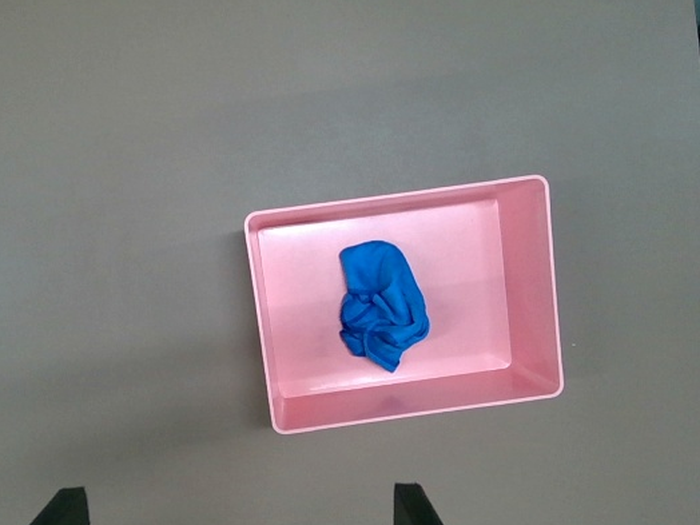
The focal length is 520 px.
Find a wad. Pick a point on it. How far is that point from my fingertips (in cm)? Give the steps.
Where the fingertips would meet: pixel (241, 494), depth ≈ 16.4 cm
Wad: pixel (382, 306), depth ≈ 60.7 cm
Forward = object depth − fingertip depth = 60.7 − 16.4 = 44.3 cm
Right of the fingertips ≈ 13.6 cm
Down from the fingertips ≈ -6.0 cm
Straight-line distance = √(forward² + right² + down²) = √(44.3² + 13.6² + (-6.0)²) = 46.7 cm
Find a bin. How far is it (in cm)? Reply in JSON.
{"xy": [535, 291], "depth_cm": 58.2}
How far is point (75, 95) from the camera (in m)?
0.612
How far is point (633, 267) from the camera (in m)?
0.638
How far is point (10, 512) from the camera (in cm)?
67.2
